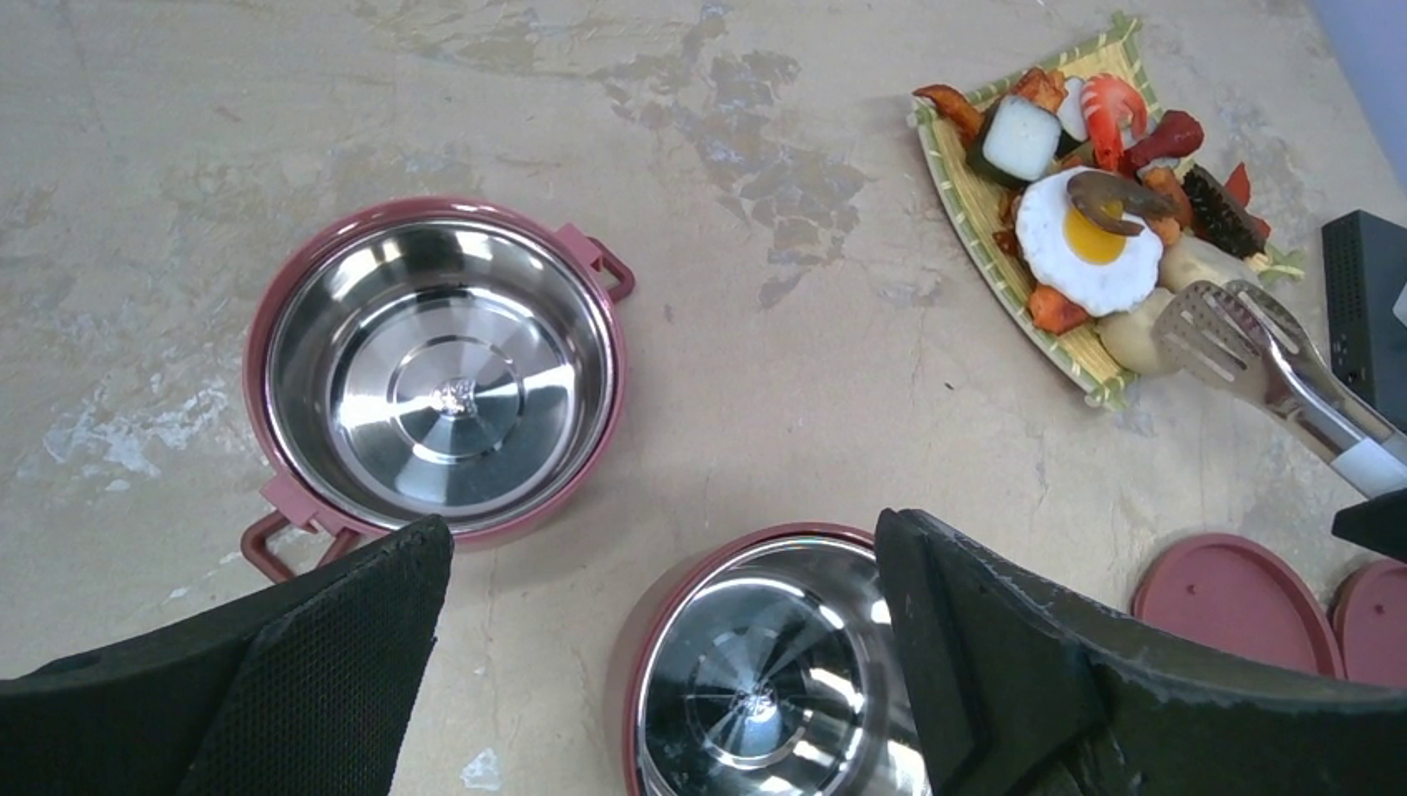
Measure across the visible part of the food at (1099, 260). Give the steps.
Physical size ≈ 9.3 cm
Edges: (1026, 189), (1140, 300)
Apparent size = √((1140 − 1026)² + (300 − 189)²) = 159 px
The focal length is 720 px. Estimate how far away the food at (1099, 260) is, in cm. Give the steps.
Distance from the camera = focal length × physical size / apparent size = 720 × 9.3 / 159 = 42.1 cm
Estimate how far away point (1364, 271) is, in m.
0.499
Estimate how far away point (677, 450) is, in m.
0.364
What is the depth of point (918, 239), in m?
0.438
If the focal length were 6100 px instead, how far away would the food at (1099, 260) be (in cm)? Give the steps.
Distance from the camera = focal length × physical size / apparent size = 6100 × 9.3 / 159 = 356.8 cm
